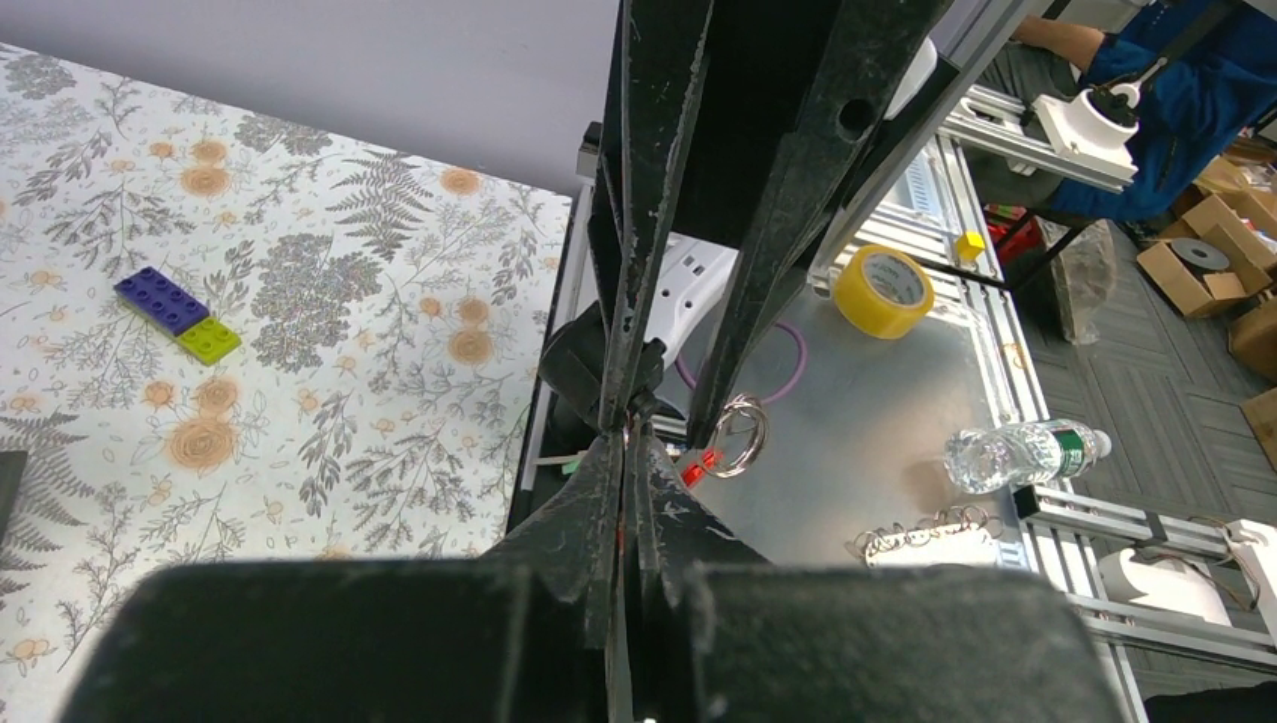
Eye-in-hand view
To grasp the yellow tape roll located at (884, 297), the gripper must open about 10.2 cm.
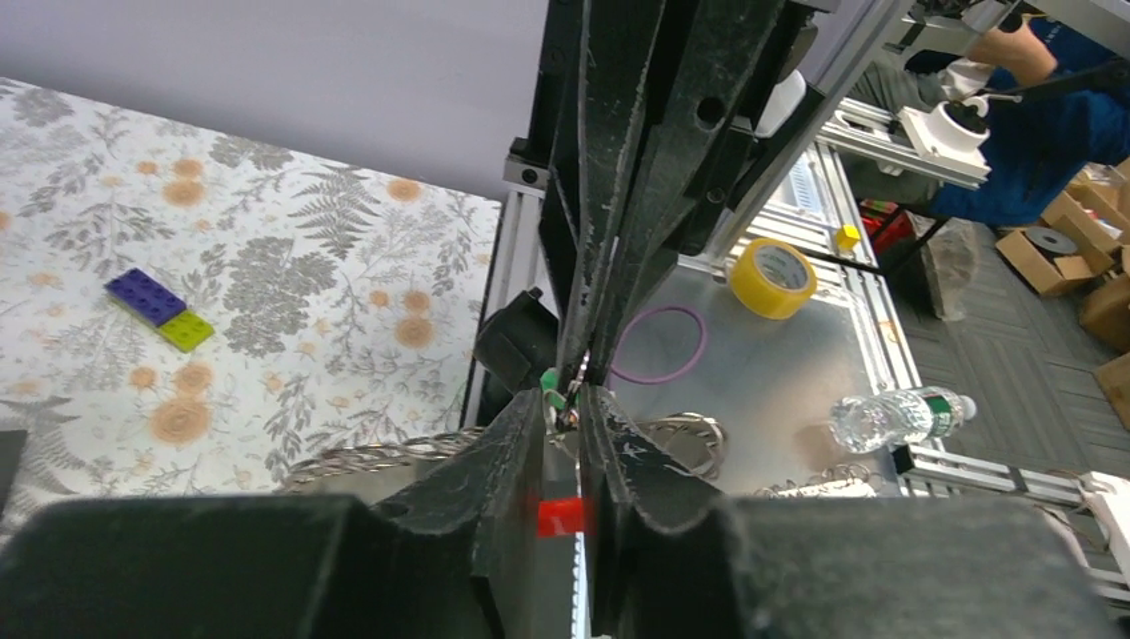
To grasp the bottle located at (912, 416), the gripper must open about 5.9 cm.
